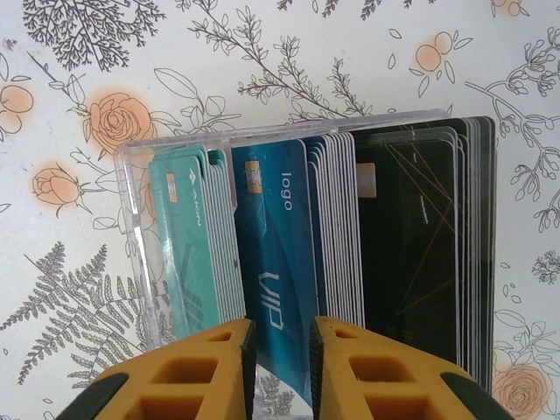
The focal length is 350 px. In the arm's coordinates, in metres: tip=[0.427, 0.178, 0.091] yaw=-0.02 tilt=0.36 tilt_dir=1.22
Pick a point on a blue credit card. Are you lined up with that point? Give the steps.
Blue credit card: pixel (271, 262)
Where the gripper would land: (274, 301)
Offset right in the image ~ 0.000 m
Offset up in the image ~ 0.013 m
Image right, in the arm's axes = (cos(yaw), sin(yaw)) = (cos(-0.02), sin(-0.02)) = (1.000, -0.020)
Image up, in the arm's axes = (-sin(yaw), cos(yaw)) = (0.020, 1.000)
Move = offset right * image right + offset up * image up = 0.000 * (1.000, -0.020) + 0.013 * (0.020, 1.000) = (0.000, 0.013) m
Goal = tip + move = (0.427, 0.178) + (0.000, 0.013) = (0.427, 0.191) m
Distance to move = sqrt(0.000**2 + 0.013**2) = 0.013 m
Lined up (within 0.02 m)? 0.013 < 0.02, so yes
